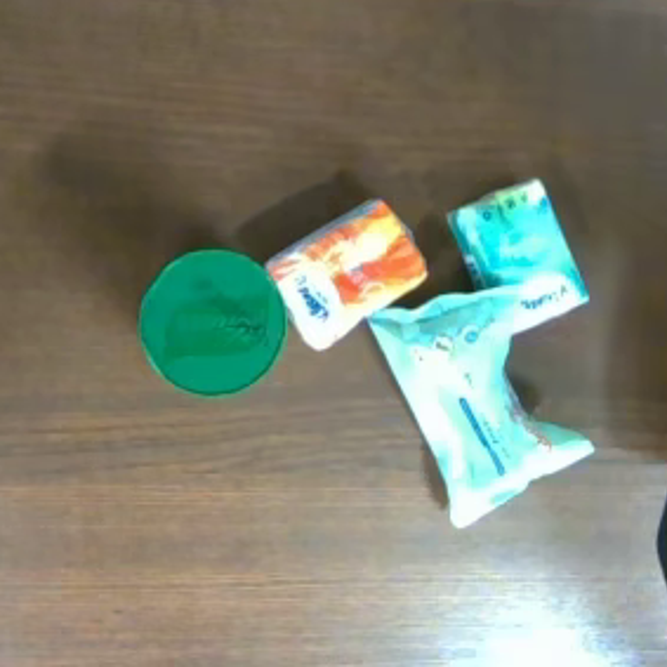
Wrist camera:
### Hey, how wide's the green packet seen at (510, 239)?
[a] 1.1 in
[b] 2.2 in
b

### Please tell me the depth of the green packet seen at (510, 239) as seen from the camera.
[a] 11.4 in
[b] 16.4 in
b

